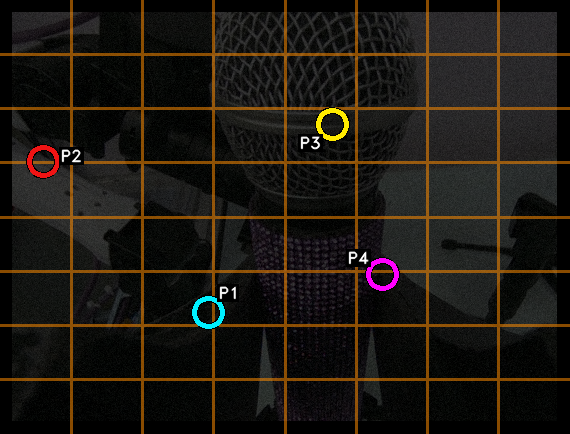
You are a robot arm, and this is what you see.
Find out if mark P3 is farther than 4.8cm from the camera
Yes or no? Yes.
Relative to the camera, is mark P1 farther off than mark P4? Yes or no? No.
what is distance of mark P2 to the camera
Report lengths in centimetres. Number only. 41.1
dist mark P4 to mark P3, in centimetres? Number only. 5.9
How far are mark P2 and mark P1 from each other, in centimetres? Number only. 40.9
